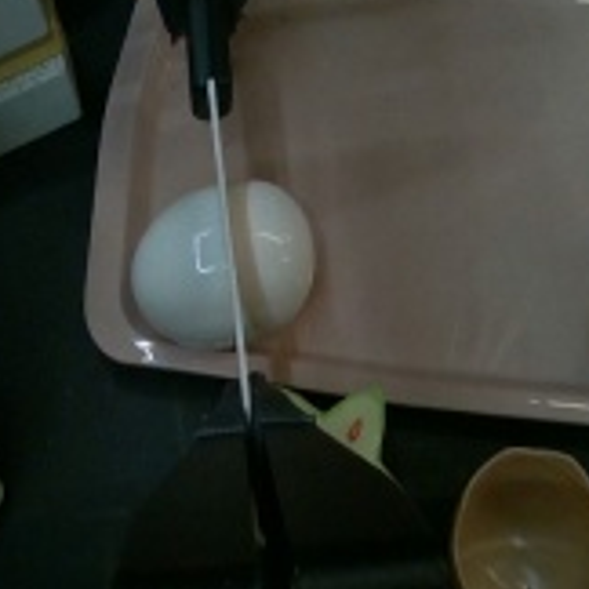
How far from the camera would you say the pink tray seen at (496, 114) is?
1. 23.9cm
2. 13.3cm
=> 1
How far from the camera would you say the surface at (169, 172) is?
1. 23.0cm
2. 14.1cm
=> 1
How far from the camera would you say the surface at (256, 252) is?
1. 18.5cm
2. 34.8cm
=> 1
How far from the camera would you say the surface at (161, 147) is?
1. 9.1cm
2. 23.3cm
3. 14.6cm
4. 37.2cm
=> 2
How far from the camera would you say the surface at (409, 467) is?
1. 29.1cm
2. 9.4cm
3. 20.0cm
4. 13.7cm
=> 3
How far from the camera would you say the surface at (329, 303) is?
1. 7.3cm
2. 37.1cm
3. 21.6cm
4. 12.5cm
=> 3
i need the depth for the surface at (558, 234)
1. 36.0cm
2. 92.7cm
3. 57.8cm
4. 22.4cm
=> 4
